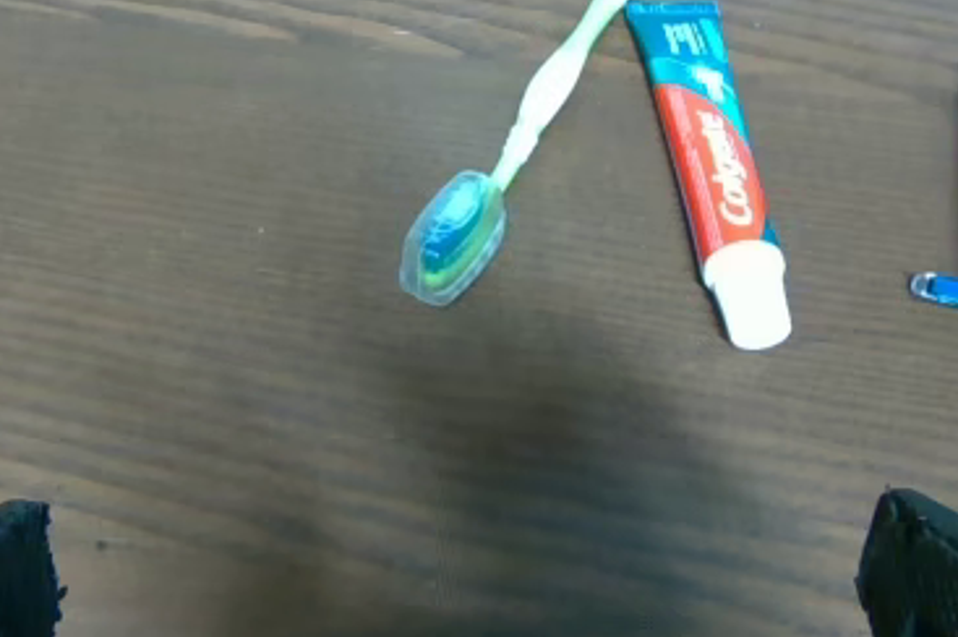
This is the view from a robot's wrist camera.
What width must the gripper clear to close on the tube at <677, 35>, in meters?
About 0.022 m across.

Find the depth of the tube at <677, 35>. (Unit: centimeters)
Depth: 29.3 cm.

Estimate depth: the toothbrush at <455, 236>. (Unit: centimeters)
Around 23.4 cm.

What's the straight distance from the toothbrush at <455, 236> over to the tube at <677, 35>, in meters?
Close to 0.120 m.

